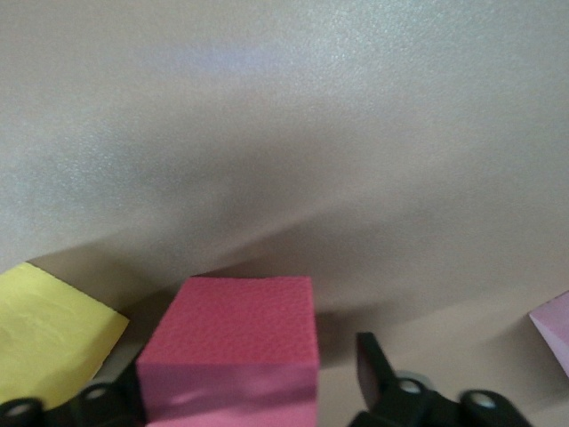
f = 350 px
How much do the fingers need to go left or right to get in line with the red block at (228,359) (cm)? Don't use digits. Answer: One centimetre to the left.
Give the up/down error between the gripper's forward axis and the yellow block at (58,333), measured in the wrist camera view. In cm, please. Don't use digits. Answer: One centimetre up.
L/R offset to the yellow block at (58,333) from the tips (cm)? Don't use digits. Answer: Nine centimetres to the left.
